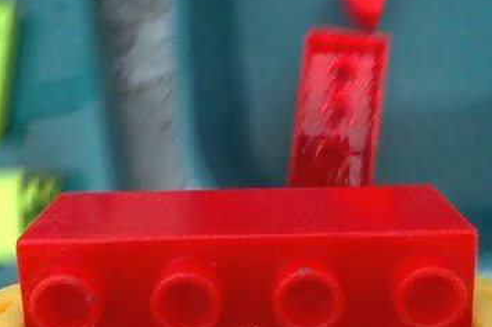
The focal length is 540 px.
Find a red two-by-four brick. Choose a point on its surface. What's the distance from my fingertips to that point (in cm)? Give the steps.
Where the fingertips would meet: at (246, 306), depth ≈ 9.3 cm
Red two-by-four brick: at (248, 302), depth ≈ 7.1 cm
Forward = object depth − fingertip depth = 7.1 − 9.3 = -2.2 cm
Right of the fingertips ≈ 0.0 cm
Down from the fingertips ≈ -0.9 cm
Distance = √(forward² + right² + down²) = √((-2.2)² + 0.0² + (-0.9)²) = 2.4 cm
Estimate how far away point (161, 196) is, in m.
0.09
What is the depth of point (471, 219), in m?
0.21
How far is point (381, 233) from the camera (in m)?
0.07
